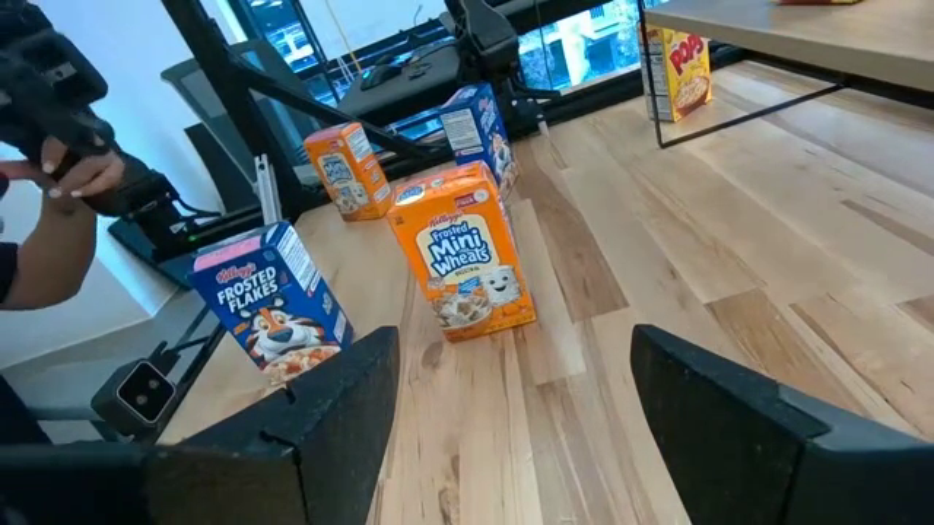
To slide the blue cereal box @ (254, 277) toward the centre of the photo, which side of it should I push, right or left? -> Left.
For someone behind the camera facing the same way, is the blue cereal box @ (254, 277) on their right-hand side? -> No.
